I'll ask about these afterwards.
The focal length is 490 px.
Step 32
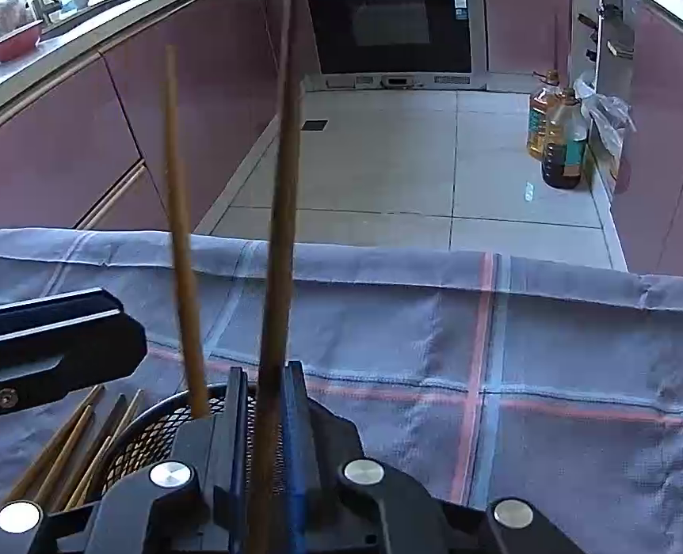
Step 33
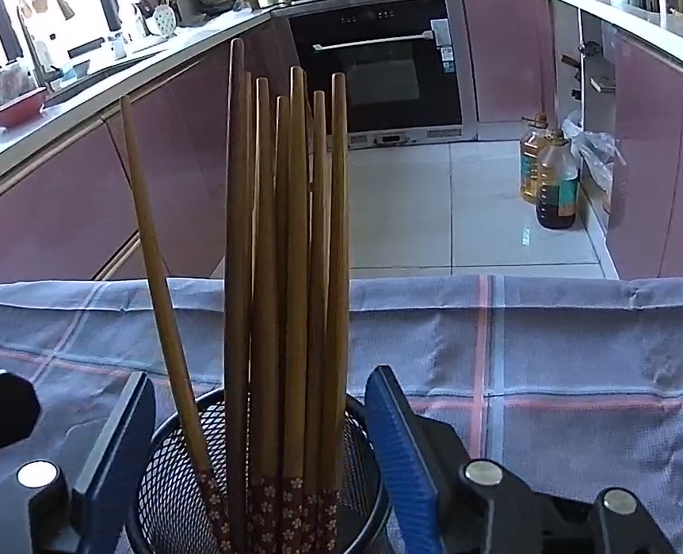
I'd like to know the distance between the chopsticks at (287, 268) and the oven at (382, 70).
~221 centimetres
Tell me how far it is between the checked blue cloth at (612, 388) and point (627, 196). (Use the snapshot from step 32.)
~115 centimetres
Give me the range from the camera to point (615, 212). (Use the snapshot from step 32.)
~126 centimetres
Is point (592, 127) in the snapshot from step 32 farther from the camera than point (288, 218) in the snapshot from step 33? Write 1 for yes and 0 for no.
1
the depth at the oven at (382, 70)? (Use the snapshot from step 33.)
~214 centimetres
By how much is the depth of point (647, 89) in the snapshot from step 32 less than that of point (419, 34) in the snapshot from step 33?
107 centimetres
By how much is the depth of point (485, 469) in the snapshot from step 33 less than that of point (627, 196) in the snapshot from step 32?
106 centimetres
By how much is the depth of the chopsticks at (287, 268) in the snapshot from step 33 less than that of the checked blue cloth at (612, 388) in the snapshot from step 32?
7 centimetres
